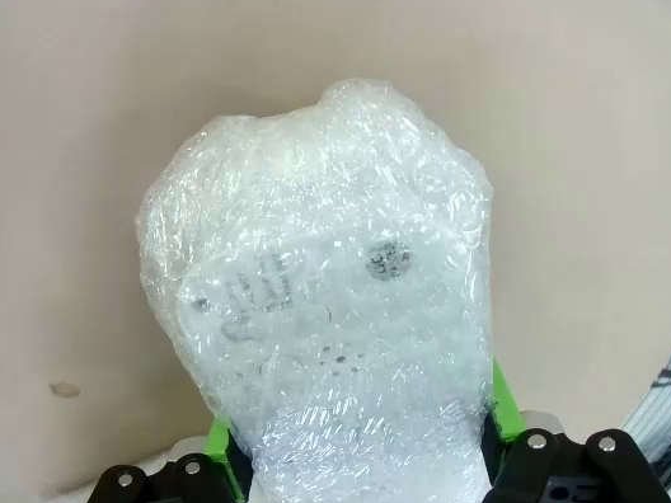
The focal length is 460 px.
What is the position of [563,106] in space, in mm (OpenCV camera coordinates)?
(93, -60, 165)

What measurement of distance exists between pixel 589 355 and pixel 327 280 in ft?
0.679

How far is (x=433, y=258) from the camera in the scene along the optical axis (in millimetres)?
95

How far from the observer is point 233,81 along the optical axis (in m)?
0.148

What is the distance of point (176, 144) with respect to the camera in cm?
15.4

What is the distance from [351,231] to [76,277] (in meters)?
0.137

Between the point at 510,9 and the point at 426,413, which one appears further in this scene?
the point at 510,9

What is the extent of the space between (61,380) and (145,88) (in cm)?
14.7

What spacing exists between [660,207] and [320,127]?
0.637 feet

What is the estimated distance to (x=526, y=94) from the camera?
16.2cm

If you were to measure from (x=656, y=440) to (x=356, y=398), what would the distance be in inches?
28.81

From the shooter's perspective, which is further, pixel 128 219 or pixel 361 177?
pixel 128 219

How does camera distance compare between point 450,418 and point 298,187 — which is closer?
point 298,187

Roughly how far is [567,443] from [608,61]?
0.503ft

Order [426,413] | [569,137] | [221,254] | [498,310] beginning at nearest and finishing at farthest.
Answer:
[221,254]
[426,413]
[569,137]
[498,310]

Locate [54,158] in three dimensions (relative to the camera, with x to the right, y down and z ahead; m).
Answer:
(-0.106, -0.035, 0.148)

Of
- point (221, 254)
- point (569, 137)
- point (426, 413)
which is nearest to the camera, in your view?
point (221, 254)

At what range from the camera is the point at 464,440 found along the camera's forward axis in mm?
121

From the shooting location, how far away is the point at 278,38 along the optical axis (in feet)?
0.469

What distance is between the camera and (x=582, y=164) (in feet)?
0.584

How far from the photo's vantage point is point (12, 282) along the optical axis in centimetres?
16.7

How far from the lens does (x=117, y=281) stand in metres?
0.174

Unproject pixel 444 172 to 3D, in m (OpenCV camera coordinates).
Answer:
(0.023, -0.017, 0.094)
